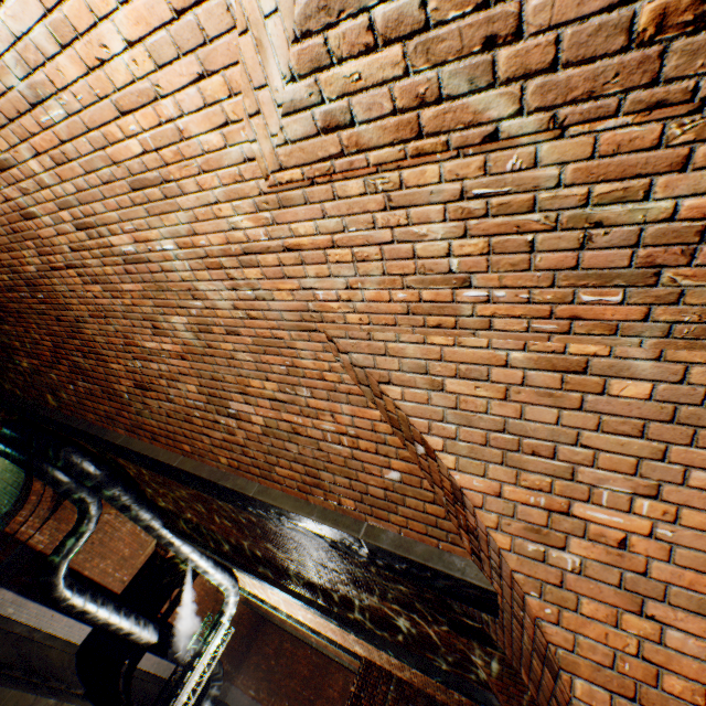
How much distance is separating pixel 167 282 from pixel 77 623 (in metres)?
15.9

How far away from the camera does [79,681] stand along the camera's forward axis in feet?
37.2

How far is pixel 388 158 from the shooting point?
4.33 ft

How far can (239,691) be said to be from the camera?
18.5 m

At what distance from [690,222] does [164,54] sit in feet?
6.45

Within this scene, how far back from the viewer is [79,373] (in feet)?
15.2

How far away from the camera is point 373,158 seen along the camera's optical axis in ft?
4.40

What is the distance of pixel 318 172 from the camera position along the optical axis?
148 cm

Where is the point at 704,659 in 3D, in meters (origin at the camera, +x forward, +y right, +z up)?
(1.49, 1.49, -1.30)

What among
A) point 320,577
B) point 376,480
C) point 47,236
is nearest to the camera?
point 376,480

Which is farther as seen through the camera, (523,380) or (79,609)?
(79,609)

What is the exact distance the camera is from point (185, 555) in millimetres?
10586

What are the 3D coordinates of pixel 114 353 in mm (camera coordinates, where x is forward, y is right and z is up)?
(3826, -2589, -6)

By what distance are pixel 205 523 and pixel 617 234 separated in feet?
30.9

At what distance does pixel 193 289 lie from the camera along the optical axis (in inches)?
97.7

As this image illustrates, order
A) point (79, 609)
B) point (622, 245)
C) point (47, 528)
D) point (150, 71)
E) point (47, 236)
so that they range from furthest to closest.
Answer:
1. point (47, 528)
2. point (79, 609)
3. point (47, 236)
4. point (150, 71)
5. point (622, 245)

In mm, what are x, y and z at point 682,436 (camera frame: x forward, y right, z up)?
(1435, 1338, -338)

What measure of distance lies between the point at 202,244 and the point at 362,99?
134 centimetres

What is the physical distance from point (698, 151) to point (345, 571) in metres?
6.55

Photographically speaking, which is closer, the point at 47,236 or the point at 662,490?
the point at 662,490

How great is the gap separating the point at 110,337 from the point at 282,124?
3272 mm

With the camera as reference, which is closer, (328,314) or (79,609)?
(328,314)

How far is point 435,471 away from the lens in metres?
2.21
